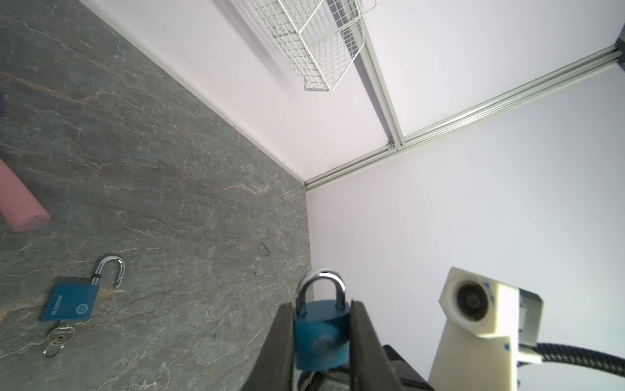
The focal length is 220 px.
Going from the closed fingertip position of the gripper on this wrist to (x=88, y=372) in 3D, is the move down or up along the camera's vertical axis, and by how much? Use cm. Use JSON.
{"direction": "down", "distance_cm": 13.8}

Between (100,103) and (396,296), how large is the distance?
0.753 meters

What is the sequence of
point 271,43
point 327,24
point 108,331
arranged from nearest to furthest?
point 108,331
point 327,24
point 271,43

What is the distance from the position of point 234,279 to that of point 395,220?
501 millimetres

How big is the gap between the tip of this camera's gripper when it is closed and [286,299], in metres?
0.529

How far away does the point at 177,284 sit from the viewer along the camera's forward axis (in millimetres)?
354

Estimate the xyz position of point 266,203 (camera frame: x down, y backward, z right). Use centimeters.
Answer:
(2.9, -62.9, -14.4)

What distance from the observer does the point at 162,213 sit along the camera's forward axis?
37.0 centimetres

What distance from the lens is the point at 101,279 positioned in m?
0.279

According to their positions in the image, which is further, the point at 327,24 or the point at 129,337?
the point at 327,24

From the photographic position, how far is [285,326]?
2.89 inches

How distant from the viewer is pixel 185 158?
17.34 inches

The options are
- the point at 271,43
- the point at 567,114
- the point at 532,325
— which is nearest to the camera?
the point at 532,325

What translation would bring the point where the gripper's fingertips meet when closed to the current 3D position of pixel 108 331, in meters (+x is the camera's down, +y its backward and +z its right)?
(0.109, -0.176, -0.256)

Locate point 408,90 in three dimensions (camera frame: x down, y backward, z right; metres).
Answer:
(-0.262, -0.603, 0.252)

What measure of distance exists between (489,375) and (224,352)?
40.7 cm

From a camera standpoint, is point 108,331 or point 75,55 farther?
point 75,55

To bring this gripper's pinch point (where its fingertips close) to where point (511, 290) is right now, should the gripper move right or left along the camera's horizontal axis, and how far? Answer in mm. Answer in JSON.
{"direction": "right", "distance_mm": 111}

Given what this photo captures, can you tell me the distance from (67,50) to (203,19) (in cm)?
22.0

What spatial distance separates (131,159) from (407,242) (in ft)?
2.236

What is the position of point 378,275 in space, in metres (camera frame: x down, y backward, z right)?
(0.237, -0.672, 0.189)

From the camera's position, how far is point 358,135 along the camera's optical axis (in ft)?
2.437

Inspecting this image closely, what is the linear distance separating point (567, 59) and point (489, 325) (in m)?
0.832

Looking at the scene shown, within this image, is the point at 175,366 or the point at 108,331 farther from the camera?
the point at 175,366

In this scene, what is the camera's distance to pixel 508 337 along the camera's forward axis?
0.119 metres

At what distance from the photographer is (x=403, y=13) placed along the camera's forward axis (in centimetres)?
44.6

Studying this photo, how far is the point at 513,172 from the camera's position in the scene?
1.969ft
